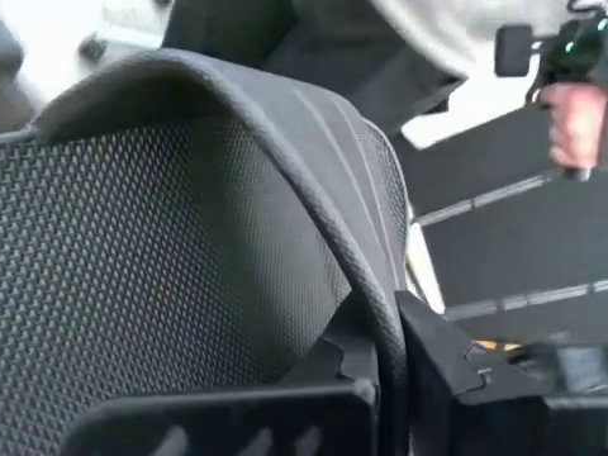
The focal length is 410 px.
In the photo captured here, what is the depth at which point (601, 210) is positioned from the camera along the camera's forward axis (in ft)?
5.252

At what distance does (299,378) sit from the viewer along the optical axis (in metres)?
0.061

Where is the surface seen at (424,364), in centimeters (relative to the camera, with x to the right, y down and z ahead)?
(2.1, 2.4, 7.0)

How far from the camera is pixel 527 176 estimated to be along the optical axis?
174.8 centimetres

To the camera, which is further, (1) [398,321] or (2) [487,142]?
(2) [487,142]

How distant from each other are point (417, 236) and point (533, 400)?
2.143 metres

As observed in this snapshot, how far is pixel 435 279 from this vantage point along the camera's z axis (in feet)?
6.836

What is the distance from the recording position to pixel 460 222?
1976 millimetres

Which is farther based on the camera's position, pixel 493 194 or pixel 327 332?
pixel 493 194

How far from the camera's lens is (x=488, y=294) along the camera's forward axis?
1.924m

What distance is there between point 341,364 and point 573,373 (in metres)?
0.407

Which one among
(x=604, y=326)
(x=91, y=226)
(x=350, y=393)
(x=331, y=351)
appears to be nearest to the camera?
(x=350, y=393)

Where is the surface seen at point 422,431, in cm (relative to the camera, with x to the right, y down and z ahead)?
(2.2, 3.8, 7.4)

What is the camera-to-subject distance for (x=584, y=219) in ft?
5.388

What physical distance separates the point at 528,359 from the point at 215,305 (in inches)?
14.72

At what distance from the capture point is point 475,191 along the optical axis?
6.213 ft

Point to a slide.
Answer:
(167, 253)

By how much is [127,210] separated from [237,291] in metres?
0.039
